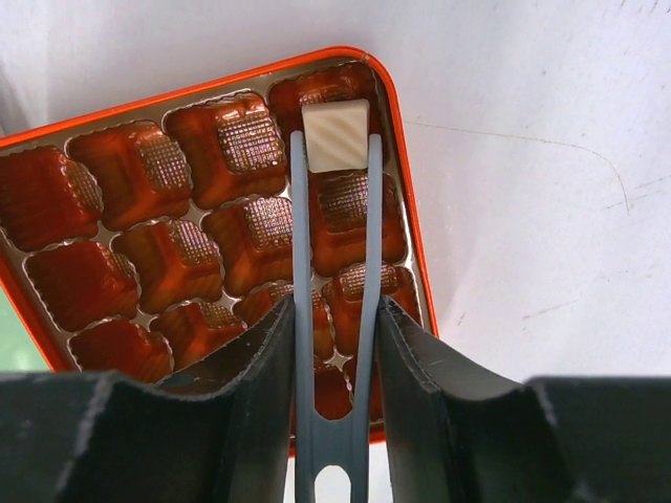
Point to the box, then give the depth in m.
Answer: (157, 241), 0.19 m
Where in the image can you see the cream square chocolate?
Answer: (336, 134)
